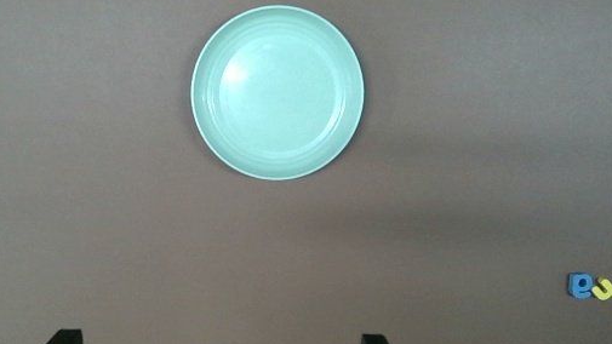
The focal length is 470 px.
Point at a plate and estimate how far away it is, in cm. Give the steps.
Position in the image: (276, 80)
Opposite edges: (277, 6), (277, 179)
Size in pixels = 179 - 6 = 173 px
True size ~ 19.9 cm
Distance = focal length * true size / size in pixels = 470 * 19.9 / 173 = 54.1 cm
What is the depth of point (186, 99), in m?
0.573
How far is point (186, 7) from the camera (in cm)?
55.3
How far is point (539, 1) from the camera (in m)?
0.538
